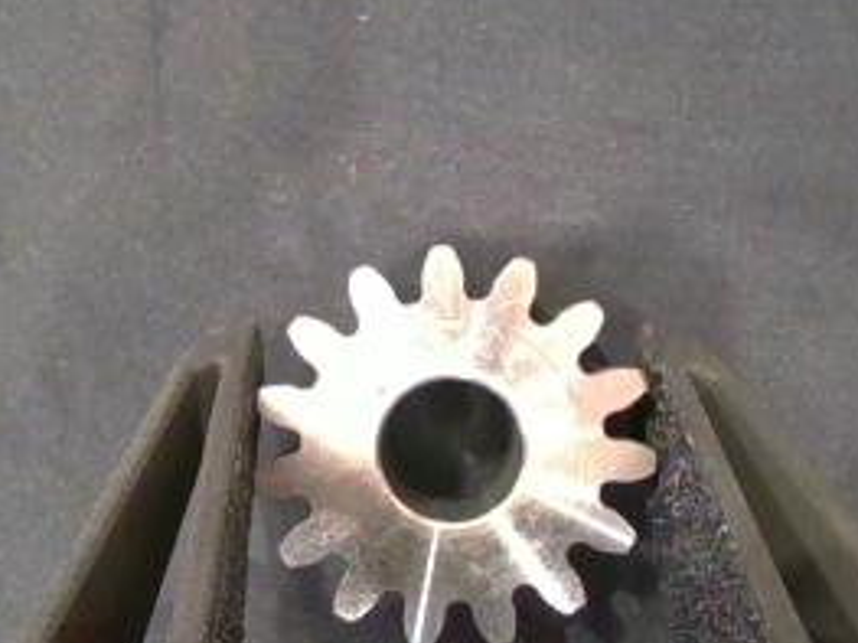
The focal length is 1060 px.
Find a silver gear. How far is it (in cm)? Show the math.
Position in the image: (455, 514)
Endpoints: (447, 249), (462, 598)
Apparent size = √((462 - 447)² + (598 - 249)²) = 349 px
Real size ≈ 3.8 cm
Distance = focal length · real size / apparent size = 1060 · 3.8 / 349 = 11.5 cm
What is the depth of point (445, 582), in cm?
11.5
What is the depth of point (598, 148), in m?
0.130
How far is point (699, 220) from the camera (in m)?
0.129
